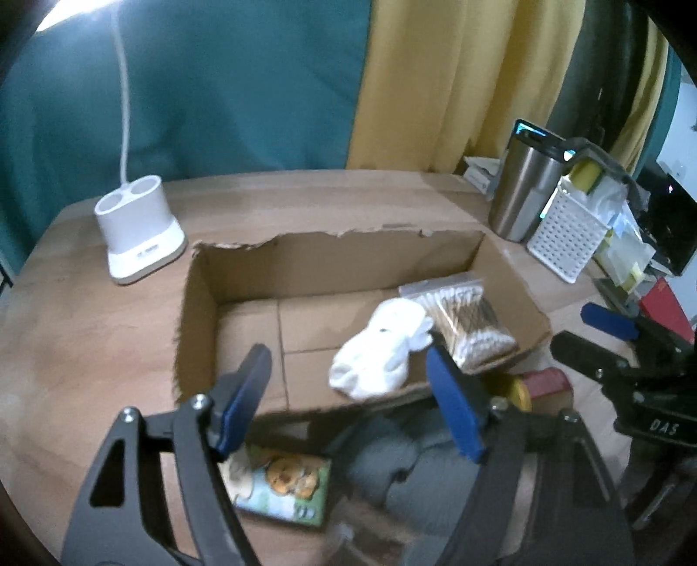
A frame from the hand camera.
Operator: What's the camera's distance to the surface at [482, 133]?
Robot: 469 millimeters.
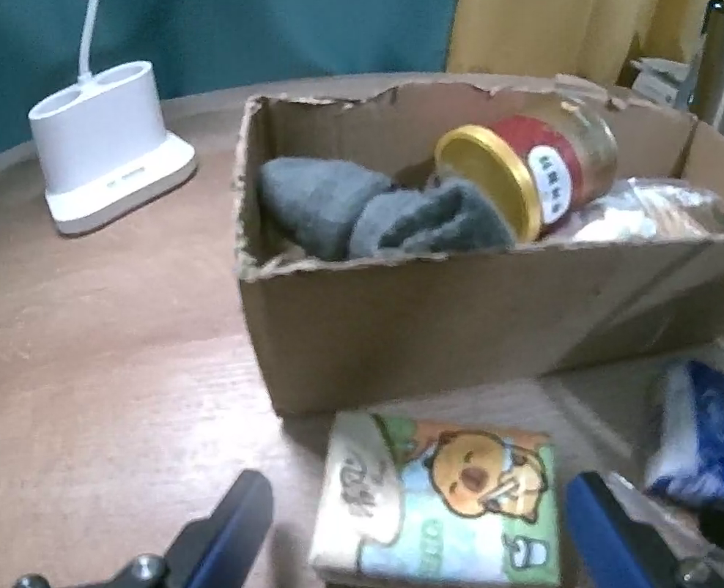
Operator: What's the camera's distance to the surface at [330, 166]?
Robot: 152 millimeters.
